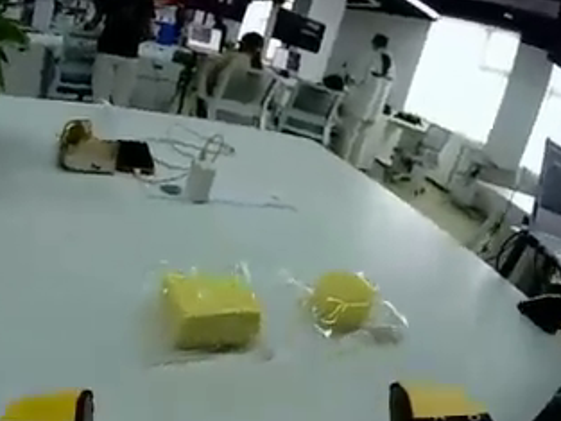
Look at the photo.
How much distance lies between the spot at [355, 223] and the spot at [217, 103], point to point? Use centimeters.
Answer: 222.5 cm
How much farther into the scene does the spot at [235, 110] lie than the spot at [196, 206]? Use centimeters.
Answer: 222.2 cm
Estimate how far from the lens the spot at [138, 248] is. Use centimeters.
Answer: 46.2 cm
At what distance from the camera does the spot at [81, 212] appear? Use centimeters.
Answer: 48.5 cm
